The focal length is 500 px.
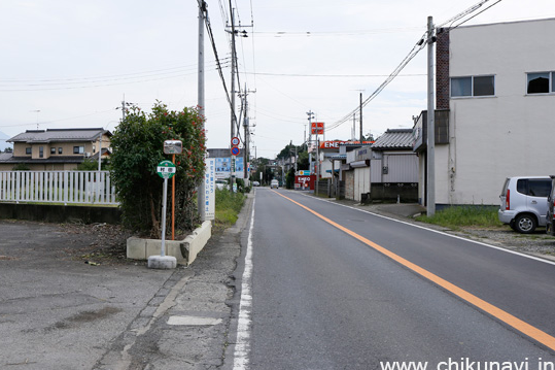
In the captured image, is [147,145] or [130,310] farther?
[147,145]

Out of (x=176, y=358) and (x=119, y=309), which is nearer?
(x=176, y=358)

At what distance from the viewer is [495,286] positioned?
764cm

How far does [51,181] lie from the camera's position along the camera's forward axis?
53.3ft

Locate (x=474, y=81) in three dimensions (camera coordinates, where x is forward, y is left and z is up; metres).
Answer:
(22.10, -8.66, 4.53)

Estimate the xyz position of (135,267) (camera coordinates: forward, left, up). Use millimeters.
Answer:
(9084, 2562, -1485)

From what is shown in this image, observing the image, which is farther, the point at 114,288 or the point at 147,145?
the point at 147,145

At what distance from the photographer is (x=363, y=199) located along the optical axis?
3463cm

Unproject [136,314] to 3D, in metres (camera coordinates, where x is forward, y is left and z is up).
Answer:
(5.99, 1.68, -1.54)

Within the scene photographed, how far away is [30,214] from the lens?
16969 mm

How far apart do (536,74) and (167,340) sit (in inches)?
845

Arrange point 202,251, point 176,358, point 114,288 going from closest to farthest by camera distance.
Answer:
1. point 176,358
2. point 114,288
3. point 202,251

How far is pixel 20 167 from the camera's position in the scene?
53954 mm

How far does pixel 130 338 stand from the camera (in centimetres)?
509

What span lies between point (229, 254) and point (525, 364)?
749cm

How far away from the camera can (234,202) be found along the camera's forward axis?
27.5m

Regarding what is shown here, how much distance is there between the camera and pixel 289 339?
5.02 m

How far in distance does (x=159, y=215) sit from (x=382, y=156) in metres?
25.4

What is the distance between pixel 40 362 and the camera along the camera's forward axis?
4.32 meters

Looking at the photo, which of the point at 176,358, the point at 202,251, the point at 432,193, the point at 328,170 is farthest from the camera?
the point at 328,170

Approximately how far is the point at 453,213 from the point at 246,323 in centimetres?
1519

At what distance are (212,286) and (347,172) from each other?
124 ft

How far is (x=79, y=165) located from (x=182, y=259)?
46666 millimetres
